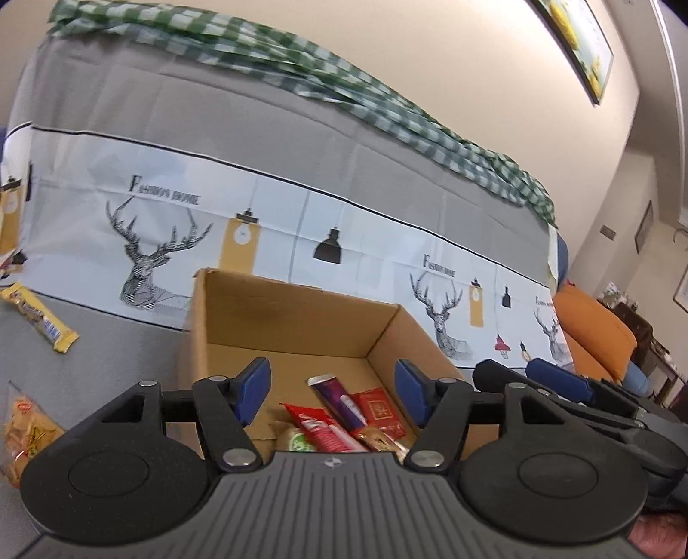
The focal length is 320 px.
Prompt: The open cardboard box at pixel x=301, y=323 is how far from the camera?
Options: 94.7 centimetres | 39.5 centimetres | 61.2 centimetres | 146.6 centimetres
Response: 39.5 centimetres

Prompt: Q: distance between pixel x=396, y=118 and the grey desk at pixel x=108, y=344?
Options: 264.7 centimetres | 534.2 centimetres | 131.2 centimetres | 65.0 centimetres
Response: 65.0 centimetres

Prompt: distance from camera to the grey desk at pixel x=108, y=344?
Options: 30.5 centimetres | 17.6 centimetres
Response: 30.5 centimetres

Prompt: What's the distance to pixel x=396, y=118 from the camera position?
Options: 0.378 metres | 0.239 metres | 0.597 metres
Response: 0.597 metres

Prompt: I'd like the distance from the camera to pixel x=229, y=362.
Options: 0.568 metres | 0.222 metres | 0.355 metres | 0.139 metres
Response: 0.355 metres

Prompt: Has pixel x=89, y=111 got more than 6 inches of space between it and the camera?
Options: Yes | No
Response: Yes

